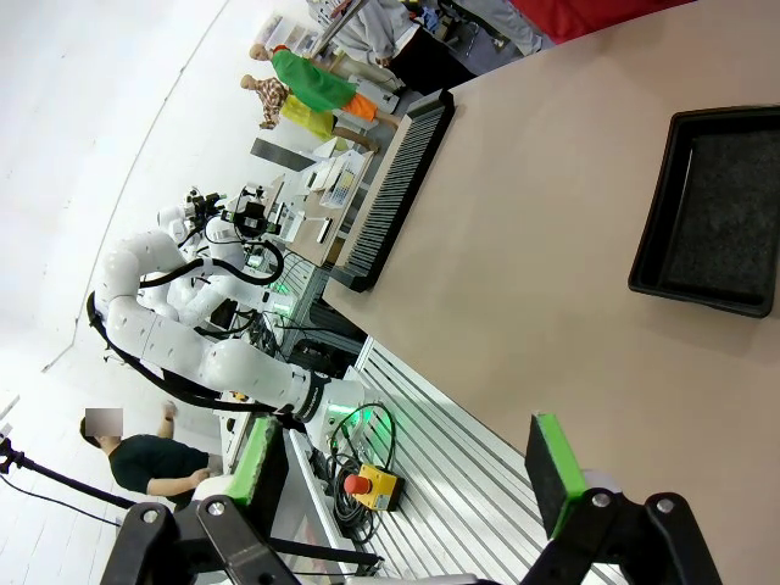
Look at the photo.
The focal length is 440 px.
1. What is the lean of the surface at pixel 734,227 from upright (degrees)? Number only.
89
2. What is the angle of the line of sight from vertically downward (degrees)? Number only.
67
